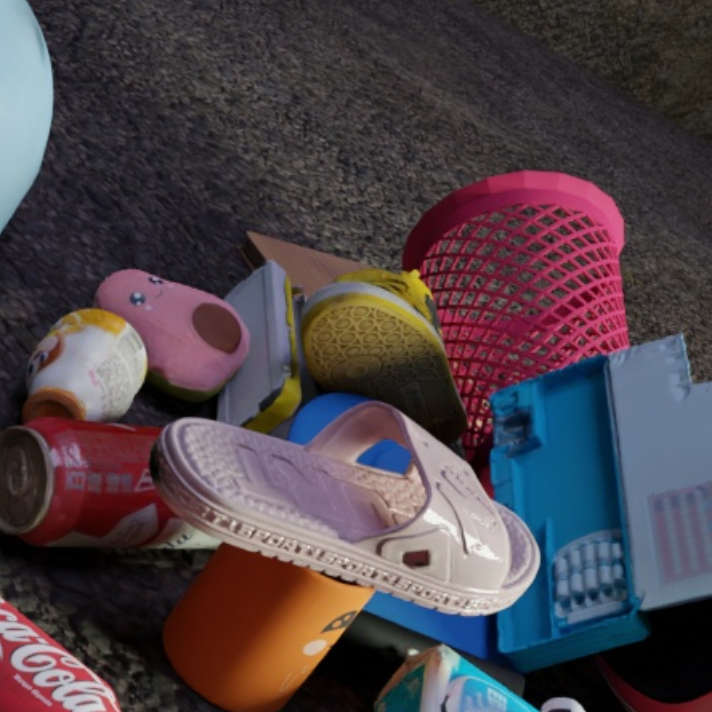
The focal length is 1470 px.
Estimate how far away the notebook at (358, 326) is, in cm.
123.7
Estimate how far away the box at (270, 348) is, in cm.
102.2
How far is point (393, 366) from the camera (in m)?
0.98
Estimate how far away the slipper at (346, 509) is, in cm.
73.8
